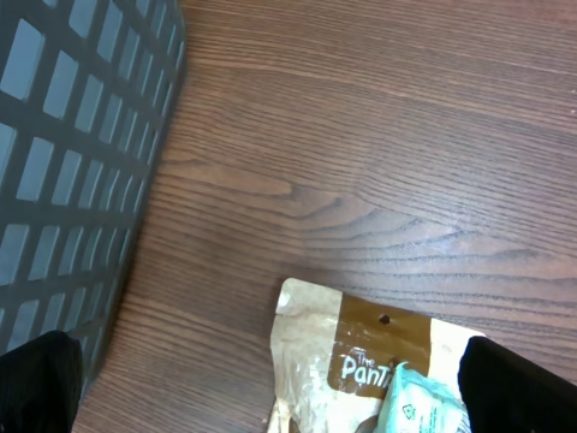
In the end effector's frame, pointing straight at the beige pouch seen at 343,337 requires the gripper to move down.
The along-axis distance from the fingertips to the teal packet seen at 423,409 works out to 96mm.
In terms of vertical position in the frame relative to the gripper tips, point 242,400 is further down.
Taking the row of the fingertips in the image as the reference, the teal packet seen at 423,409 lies below it.
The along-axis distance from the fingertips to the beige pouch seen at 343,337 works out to 133mm.
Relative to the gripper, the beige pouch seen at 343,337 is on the right.
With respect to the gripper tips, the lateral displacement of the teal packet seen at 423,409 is 101mm right.
